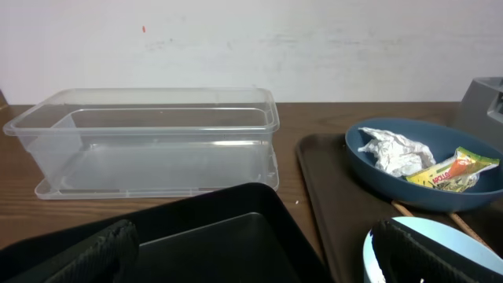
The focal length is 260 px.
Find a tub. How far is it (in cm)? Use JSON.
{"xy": [148, 141], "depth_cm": 30.0}
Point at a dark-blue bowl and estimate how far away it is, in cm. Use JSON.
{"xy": [409, 189], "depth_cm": 28.7}
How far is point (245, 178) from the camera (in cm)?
36.7
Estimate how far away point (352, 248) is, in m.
0.273
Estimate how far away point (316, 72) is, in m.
0.580
